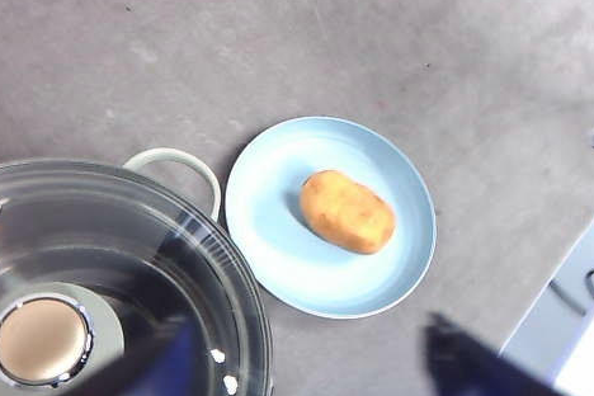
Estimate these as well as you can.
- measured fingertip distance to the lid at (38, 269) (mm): 303
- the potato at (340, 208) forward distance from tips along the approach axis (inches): 14
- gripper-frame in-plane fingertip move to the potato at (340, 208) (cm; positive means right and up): [3, -10]
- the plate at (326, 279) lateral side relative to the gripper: right
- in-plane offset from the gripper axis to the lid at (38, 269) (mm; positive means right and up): [-175, -94]
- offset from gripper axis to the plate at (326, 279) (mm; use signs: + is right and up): [18, -164]
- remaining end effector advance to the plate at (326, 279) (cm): 35
